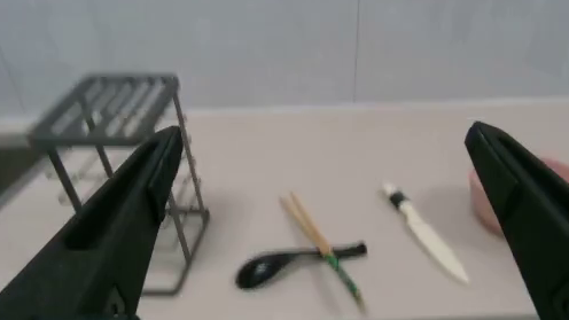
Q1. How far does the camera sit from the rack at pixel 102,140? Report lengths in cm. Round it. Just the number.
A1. 35

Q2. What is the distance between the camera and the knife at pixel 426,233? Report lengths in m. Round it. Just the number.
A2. 0.49

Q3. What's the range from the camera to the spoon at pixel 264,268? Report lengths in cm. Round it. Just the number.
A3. 43

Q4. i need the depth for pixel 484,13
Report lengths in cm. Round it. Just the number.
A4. 80

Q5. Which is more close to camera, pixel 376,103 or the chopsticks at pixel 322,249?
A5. chopsticks at pixel 322,249

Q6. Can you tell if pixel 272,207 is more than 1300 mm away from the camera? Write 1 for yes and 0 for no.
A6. 0

